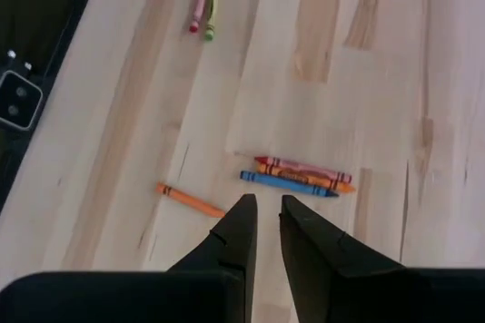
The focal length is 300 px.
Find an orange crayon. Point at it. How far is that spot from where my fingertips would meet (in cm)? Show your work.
Where the fingertips would meet: at (273, 211), depth ≈ 10.9 cm
Orange crayon: at (284, 172), depth ≈ 27.2 cm
Ahead = object depth - fingertip depth = 27.2 - 10.9 = 16.3 cm
Right of the fingertips ≈ 2.6 cm
Down from the fingertips ≈ -0.8 cm
Total distance = √(ahead² + right² + down²) = √(16.3² + 2.6² + (-0.8)²) = 16.5 cm
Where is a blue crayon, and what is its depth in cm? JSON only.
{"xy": [250, 176], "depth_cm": 27.1}
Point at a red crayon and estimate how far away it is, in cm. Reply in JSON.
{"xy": [308, 169], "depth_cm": 27.3}
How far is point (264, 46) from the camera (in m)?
0.312
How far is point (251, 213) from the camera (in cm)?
8.8
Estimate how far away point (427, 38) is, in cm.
31.5
